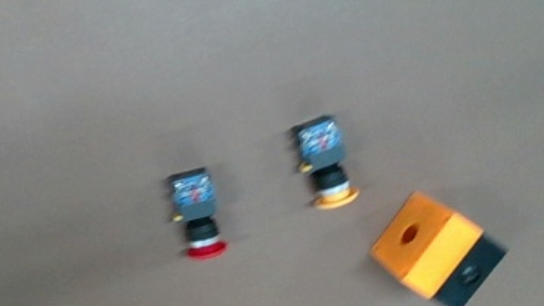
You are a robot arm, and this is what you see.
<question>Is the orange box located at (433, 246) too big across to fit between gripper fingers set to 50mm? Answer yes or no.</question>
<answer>yes</answer>
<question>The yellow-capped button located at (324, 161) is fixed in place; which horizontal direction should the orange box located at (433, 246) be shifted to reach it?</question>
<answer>left</answer>
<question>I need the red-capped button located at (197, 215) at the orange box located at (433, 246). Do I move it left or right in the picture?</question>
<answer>right</answer>
